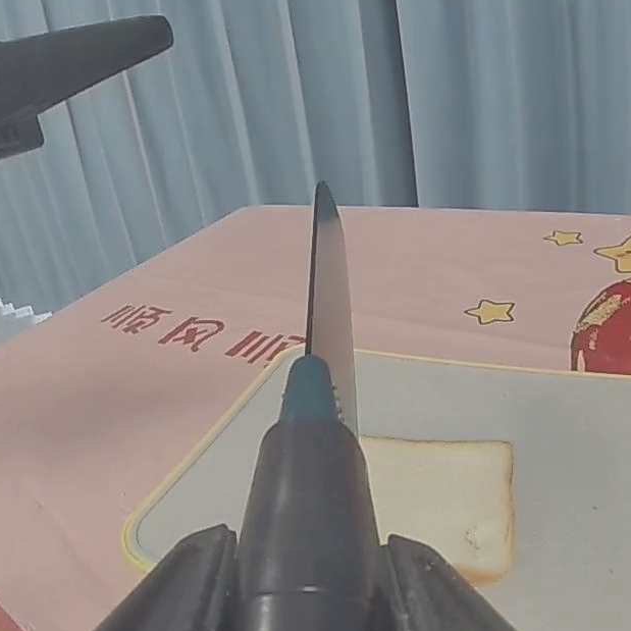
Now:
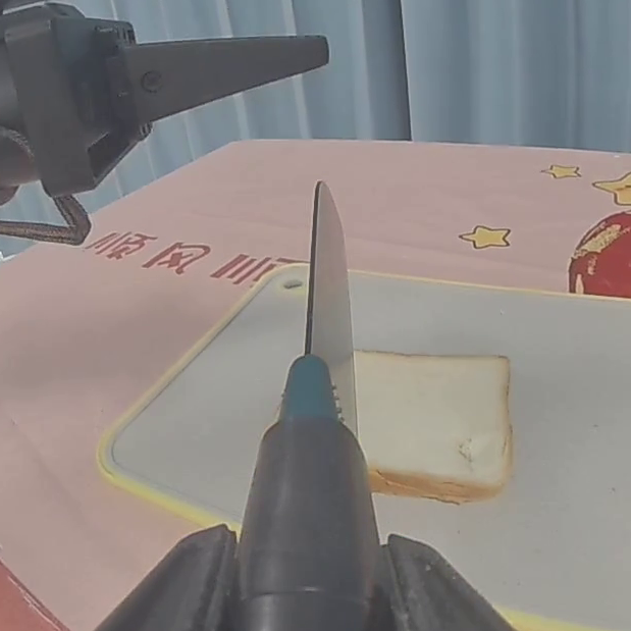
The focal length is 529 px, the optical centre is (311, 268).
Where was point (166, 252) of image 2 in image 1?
[181, 327]
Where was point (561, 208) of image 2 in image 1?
[563, 278]
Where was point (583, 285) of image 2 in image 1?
[584, 362]
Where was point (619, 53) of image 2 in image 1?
[618, 107]
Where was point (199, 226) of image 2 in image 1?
[211, 300]
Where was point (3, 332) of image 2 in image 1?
[25, 409]
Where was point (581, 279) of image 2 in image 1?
[583, 355]
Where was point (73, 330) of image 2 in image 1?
[94, 409]
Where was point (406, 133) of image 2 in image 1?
[412, 196]
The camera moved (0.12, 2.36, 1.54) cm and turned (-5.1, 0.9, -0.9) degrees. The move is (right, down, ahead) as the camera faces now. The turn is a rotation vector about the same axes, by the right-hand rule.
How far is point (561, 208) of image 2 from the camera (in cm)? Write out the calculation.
Same point in image 1: (563, 278)
Lens distortion: too large to triangulate
Depth ≈ 40.0 cm
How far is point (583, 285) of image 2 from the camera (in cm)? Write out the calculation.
Same point in image 1: (584, 362)
Lens distortion: too large to triangulate
Depth ≈ 30.0 cm
